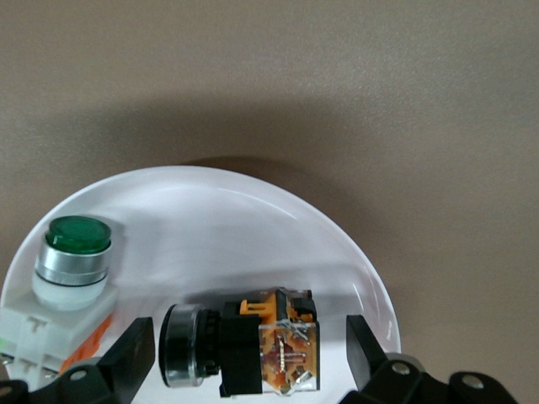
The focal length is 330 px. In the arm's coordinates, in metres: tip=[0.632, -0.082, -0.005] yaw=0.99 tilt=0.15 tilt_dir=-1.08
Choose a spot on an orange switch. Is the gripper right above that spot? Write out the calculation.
Orange switch: pixel (245, 348)
Where the gripper would land: (249, 321)
Error right in the picture ≈ 0.002 m
Error up in the picture ≈ 0.006 m (measured in the arm's xy plane; from this camera angle, the point appears below the landing spot)
Picture right, in the arm's axes = (cos(yaw), sin(yaw)) = (cos(0.99), sin(0.99)) = (0.549, 0.836)
Picture up, in the arm's axes = (-sin(yaw), cos(yaw)) = (-0.836, 0.549)
Move = error right * picture right + error up * picture up = 0.002 * (0.549, 0.836) + 0.006 * (-0.836, 0.549) = (-0.004, 0.005) m
Goal = tip + move = (0.632, -0.082) + (-0.004, 0.005) = (0.628, -0.077) m
Length of the move = sqrt((-0.004)^2 + 0.005^2) = 0.006 m
Lined up (within 0.02 m)? 0.006 < 0.02, so yes
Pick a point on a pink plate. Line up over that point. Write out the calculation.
Pink plate: pixel (220, 228)
Where the gripper would land: (249, 321)
Error right in the picture ≈ -0.011 m
Error up in the picture ≈ 0.050 m
Picture right, in the arm's axes = (cos(yaw), sin(yaw)) = (cos(0.99), sin(0.99)) = (0.549, 0.836)
Picture up, in the arm's axes = (-sin(yaw), cos(yaw)) = (-0.836, 0.549)
Move = error right * picture right + error up * picture up = -0.011 * (0.549, 0.836) + 0.050 * (-0.836, 0.549) = (-0.048, 0.018) m
Goal = tip + move = (0.632, -0.082) + (-0.048, 0.018) = (0.584, -0.064) m
Length of the move = sqrt((-0.048)^2 + 0.018^2) = 0.051 m
Already lined up (within 0.02 m)? 0.051 >= 0.02, so no
